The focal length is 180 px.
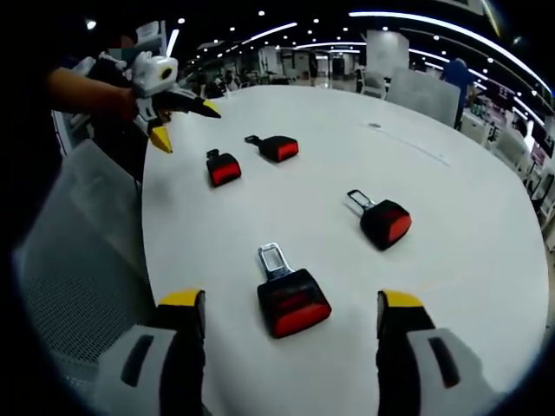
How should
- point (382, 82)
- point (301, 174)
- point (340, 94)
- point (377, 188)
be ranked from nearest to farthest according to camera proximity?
1. point (377, 188)
2. point (301, 174)
3. point (340, 94)
4. point (382, 82)

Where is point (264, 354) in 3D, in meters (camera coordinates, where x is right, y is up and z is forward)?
(-0.015, -0.113, 0.114)

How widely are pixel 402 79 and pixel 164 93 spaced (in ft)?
3.890

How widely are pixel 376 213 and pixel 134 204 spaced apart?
419 millimetres

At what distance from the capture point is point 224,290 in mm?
158

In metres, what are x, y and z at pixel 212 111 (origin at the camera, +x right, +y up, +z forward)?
(-0.131, 0.188, 0.282)

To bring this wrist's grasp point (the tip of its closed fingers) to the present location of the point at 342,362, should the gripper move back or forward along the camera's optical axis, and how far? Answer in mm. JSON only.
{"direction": "back", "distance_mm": 23}

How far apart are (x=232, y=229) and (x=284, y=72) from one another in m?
6.370

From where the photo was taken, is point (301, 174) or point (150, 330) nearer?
point (150, 330)

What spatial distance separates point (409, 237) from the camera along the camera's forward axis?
179mm

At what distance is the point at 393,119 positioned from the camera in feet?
1.714

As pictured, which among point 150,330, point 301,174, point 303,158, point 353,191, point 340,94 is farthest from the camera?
point 340,94

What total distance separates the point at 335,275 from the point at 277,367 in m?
0.099

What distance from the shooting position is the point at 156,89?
0.648ft

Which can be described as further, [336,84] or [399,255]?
[336,84]

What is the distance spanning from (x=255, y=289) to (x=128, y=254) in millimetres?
203

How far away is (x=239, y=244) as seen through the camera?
19.6cm

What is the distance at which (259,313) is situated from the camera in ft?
0.463

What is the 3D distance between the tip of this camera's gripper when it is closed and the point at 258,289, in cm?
2.6

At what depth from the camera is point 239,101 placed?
2.872 feet

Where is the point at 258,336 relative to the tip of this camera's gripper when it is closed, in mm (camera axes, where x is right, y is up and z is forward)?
(-25, -40, 1)

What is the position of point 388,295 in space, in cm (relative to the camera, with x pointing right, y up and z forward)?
(6.3, -5.0, 9.1)

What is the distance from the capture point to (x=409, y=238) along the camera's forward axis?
17.8cm

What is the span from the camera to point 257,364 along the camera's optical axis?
4.26 inches

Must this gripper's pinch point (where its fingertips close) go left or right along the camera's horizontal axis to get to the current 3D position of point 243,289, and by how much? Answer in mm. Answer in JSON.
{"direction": "left", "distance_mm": 42}

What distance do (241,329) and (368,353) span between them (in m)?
0.109

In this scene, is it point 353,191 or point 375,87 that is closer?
point 353,191
